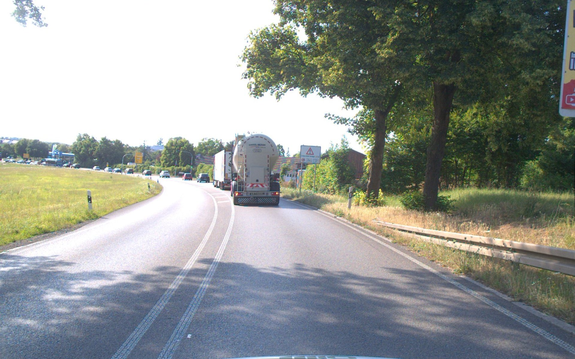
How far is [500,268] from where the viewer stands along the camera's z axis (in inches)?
308

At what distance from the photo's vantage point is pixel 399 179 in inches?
1280

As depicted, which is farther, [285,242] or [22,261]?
[285,242]

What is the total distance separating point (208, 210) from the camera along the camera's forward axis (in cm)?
2190

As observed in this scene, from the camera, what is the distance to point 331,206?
2129cm

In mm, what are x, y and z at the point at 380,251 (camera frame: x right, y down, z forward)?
(1859, 1511, 10233)

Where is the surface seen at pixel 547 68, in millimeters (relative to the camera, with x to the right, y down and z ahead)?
(6071, -2448, 11489)

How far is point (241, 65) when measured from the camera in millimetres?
18038

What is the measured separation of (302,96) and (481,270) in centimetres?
1625

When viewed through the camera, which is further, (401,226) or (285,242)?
(401,226)

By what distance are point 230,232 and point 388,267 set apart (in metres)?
5.93

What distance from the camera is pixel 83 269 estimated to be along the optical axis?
25.9ft

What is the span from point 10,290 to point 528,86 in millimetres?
11265

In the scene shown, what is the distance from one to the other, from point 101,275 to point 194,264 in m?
1.57

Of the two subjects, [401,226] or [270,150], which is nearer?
[401,226]

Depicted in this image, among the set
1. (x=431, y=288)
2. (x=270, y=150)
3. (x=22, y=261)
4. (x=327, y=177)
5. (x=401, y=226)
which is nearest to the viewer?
(x=431, y=288)

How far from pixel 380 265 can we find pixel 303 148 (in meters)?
27.0

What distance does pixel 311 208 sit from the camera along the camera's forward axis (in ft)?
77.8

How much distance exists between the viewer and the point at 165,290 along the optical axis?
656 cm

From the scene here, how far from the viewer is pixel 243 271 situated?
795cm

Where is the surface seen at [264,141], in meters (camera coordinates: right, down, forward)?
(-1.48, -1.83, 26.16)

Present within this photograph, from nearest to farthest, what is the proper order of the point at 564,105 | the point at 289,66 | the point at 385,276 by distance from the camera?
the point at 385,276, the point at 564,105, the point at 289,66

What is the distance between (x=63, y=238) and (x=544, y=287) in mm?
10680
